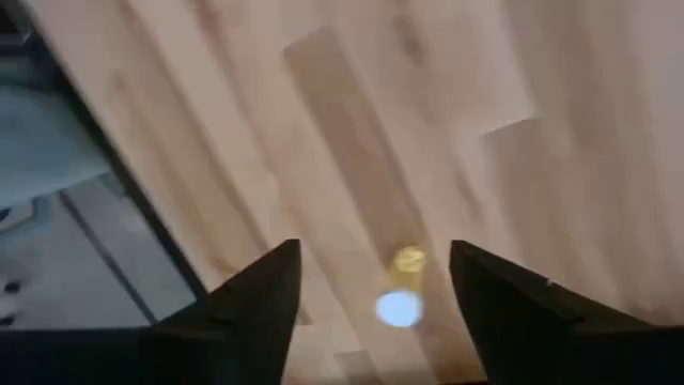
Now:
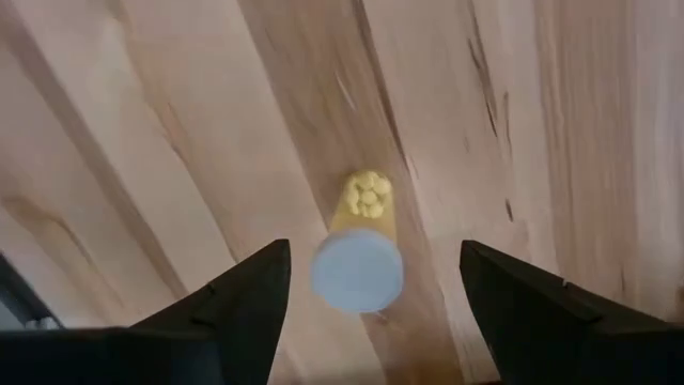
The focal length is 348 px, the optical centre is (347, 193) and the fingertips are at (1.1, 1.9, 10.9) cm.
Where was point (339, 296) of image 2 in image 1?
[394, 317]
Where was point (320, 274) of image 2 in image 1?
[383, 305]
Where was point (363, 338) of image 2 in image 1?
[415, 345]
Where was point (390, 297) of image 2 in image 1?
[421, 318]
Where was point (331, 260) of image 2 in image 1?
[389, 296]
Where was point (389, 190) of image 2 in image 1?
[421, 257]
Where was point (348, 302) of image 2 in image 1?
[399, 320]
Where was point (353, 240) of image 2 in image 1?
[399, 288]
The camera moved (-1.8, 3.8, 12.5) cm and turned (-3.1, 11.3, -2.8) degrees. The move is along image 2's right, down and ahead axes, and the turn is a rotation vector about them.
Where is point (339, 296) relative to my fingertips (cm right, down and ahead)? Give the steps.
Match in image 1: (394, 317)
Lens distortion: small
Corrected for the turn = (394, 317) rotated by (3.1, -11.3, 2.8) degrees = (319, 296)
Shift in x = 319 - 339 = -20 px
Pixels from centre = 319 - 347 = -28 px
Depth = (focal length × move right - pixels from centre × move ahead) / shift = (348 × (-1.8) - (-28) × 12.5) / (-20) = (-626.4 - (-350)) / (-20) = -276.4 / (-20) = 13.8 cm
Right of the camera = (x - centre x) × depth / focal length = (339 - 347) × 13.8 / 348 = -0.3 cm
Down from the camera = (y - centre y) × depth / focal length = (296 - 193) × 13.8 / 348 = 4.1 cm
From the fingertips = (right, down, depth) - fingertips = (-0.3, 4.1, 13.8) - (1.1, 1.9, 10.9) = (-1.4, 2.2, 2.9) cm
Between the fingers? no
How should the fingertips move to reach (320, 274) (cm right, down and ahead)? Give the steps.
Match in image 1: (383, 305)
Lens distortion: small, but the parallax is too slight for a reliable depth
Depth ≈ 12.7 cm
Right of the camera = (x - centre x) × depth / focal length = (320 - 347) × 12.7 / 348 = -1.0 cm
Down from the camera = (y - centre y) × depth / focal length = (274 - 193) × 12.7 / 348 = 3.0 cm
From the fingertips = (right, down, depth) - fingertips = (-1.0, 3.0, 12.7) - (1.1, 1.9, 10.9) = (-2.1, 1.1, 1.8) cm
Between the fingers? maybe
